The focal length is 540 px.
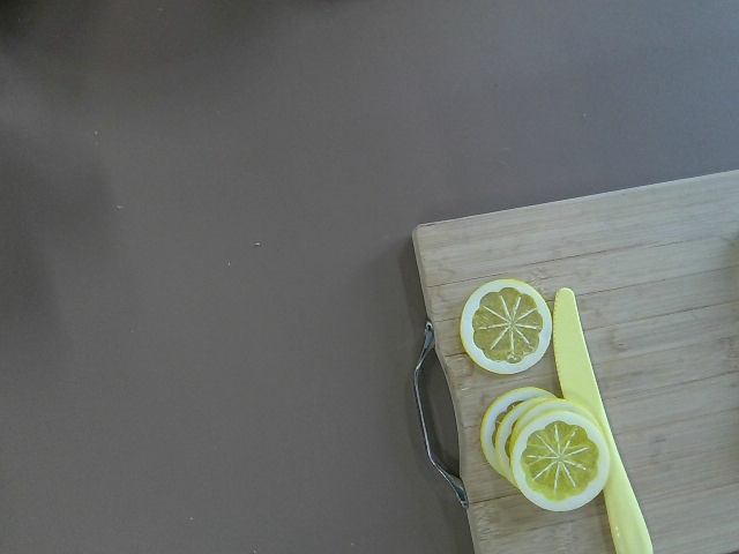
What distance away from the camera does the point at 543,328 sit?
1.092ft

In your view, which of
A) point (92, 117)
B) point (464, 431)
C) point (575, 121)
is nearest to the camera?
point (464, 431)

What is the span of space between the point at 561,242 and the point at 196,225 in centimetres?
23.3

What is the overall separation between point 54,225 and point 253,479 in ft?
0.66

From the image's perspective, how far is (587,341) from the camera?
13.30 inches

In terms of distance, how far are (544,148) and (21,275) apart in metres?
0.35

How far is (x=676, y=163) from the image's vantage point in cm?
37.2

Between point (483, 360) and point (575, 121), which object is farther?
point (575, 121)

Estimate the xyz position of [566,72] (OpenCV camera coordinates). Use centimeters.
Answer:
(13.7, -14.5, 37.4)

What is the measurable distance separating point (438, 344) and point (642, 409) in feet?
0.44

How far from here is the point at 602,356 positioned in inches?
13.29

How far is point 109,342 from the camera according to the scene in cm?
32.9

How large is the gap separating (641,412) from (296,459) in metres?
0.22

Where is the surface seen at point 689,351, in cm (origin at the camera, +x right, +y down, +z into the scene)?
(20.4, 4.6, 34.2)

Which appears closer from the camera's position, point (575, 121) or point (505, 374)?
point (505, 374)

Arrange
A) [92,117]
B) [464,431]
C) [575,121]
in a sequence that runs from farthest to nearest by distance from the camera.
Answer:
[575,121] > [92,117] > [464,431]

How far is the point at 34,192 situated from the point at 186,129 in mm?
102

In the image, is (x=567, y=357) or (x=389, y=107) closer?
(x=567, y=357)

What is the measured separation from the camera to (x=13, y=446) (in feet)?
1.04

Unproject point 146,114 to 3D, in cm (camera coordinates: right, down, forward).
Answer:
(-14.5, -10.7, 34.9)

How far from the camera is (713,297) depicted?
0.35m

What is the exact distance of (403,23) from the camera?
37.0cm

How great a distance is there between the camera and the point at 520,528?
318 millimetres
